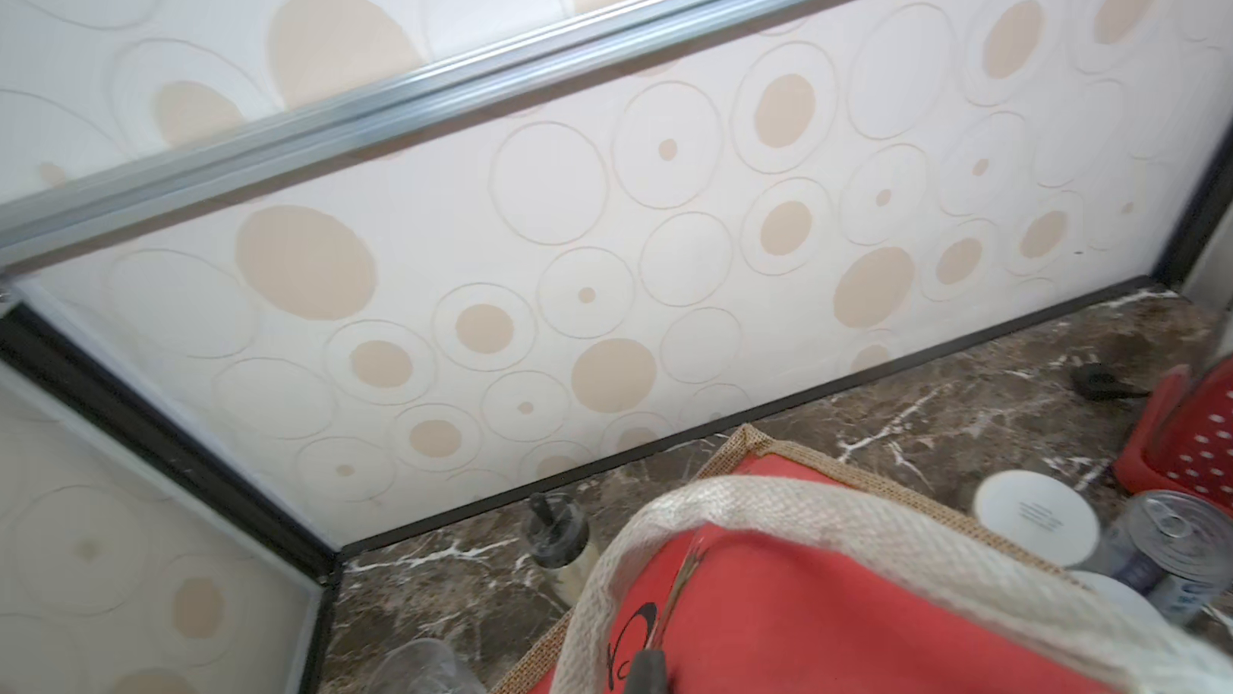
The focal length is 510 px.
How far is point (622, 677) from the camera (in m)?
0.10
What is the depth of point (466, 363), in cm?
55.6
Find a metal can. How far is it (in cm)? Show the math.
Position in the image: (1176, 548)
Opposite edges: (1146, 598), (1208, 503)
Size in the image = sqrt((1208 - 1146)^2 + (598 - 503)^2) = 113 px
True size: about 8.5 cm
Depth = focal length * true size / size in the image = 510 * 8.5 / 113 = 38.4 cm
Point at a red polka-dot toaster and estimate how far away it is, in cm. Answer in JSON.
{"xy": [1227, 422], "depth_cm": 40.4}
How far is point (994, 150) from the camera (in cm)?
54.5
